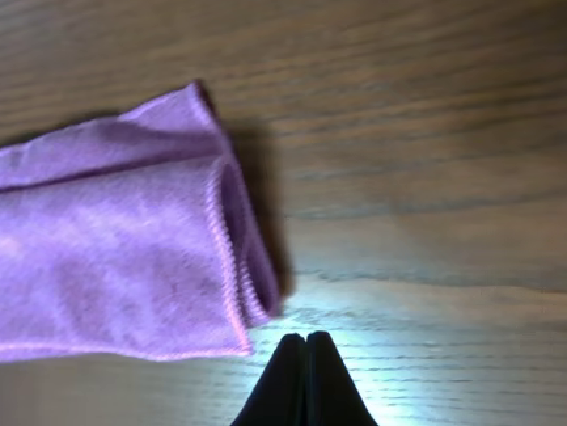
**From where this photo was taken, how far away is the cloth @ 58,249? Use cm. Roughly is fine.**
About 21 centimetres.

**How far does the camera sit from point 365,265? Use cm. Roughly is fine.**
About 17 centimetres.

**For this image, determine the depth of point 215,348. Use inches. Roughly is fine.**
About 7 inches.

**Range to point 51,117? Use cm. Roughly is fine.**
About 22 centimetres.

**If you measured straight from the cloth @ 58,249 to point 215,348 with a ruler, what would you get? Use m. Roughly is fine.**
About 0.09 metres.

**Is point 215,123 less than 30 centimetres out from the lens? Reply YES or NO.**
YES.

